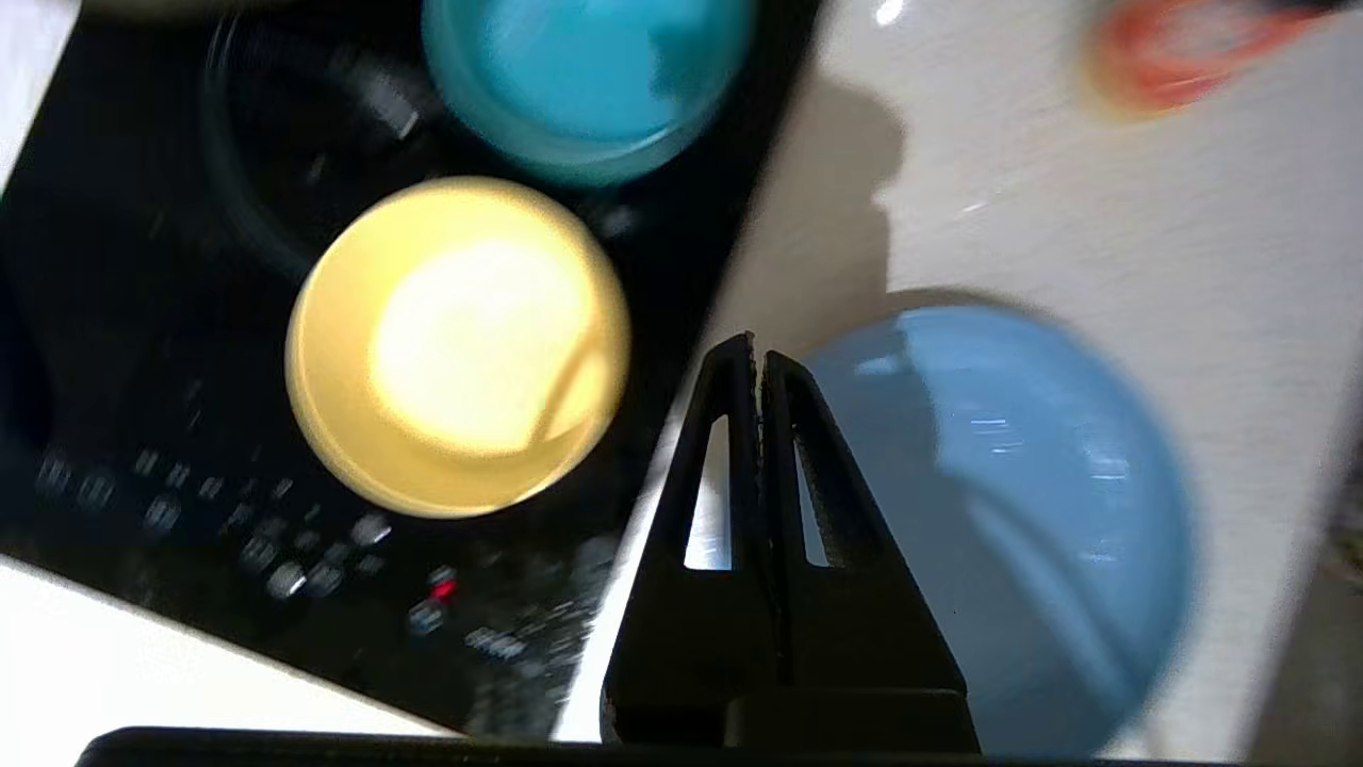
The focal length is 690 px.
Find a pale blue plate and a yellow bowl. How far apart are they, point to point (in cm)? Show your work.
Pale blue plate: pixel (1024, 477), depth ≈ 30.6 cm
Yellow bowl: pixel (456, 365), depth ≈ 29.9 cm
Gap in the image plane ≈ 25.5 cm
Depth gap = 30.6 − 29.9 = 0.7 cm
Total distance = √(gap in the image plane² + depth gap²) = √(25.5² + 0.7²) = 25.5 cm
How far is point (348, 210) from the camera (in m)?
0.300
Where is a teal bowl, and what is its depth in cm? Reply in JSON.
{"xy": [584, 81], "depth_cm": 29.4}
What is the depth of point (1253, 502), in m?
0.315
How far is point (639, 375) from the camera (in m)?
0.306
